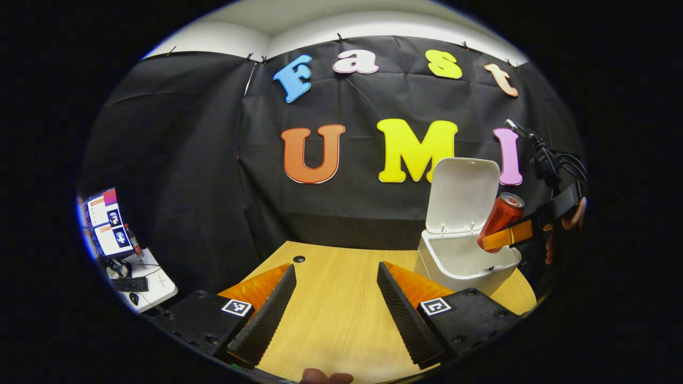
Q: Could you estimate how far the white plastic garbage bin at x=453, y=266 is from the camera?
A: Roughly 362 mm.
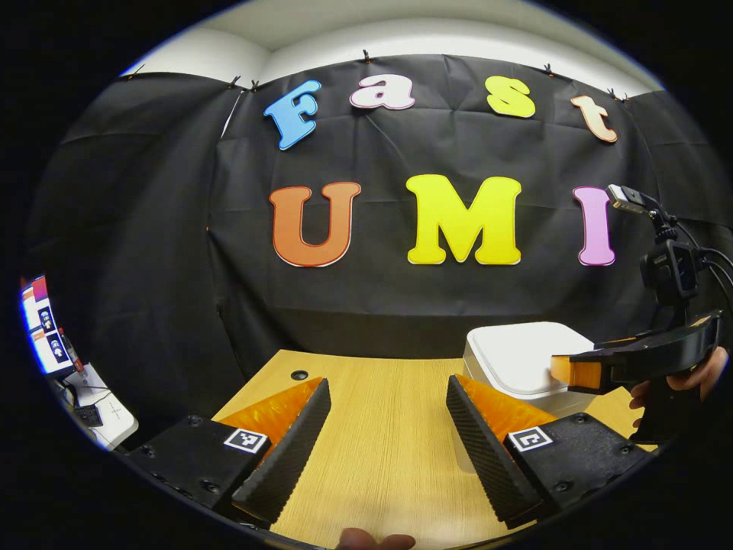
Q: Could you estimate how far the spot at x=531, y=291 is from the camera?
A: Roughly 608 mm.
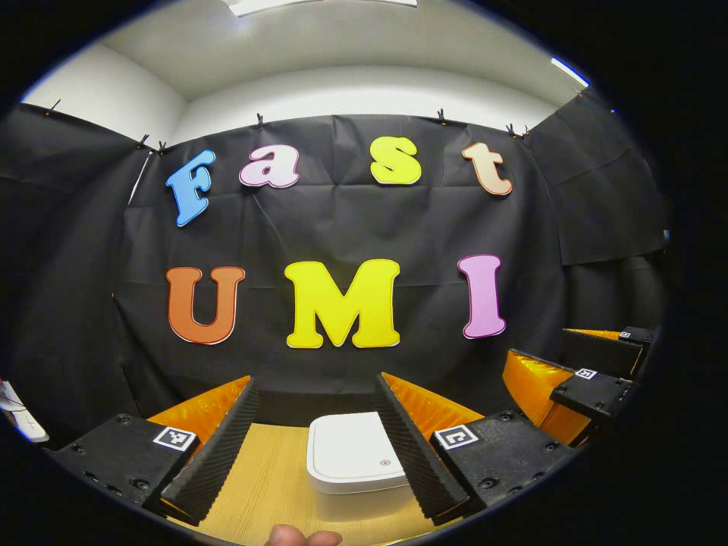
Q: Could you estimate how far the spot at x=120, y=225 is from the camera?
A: Roughly 537 mm.
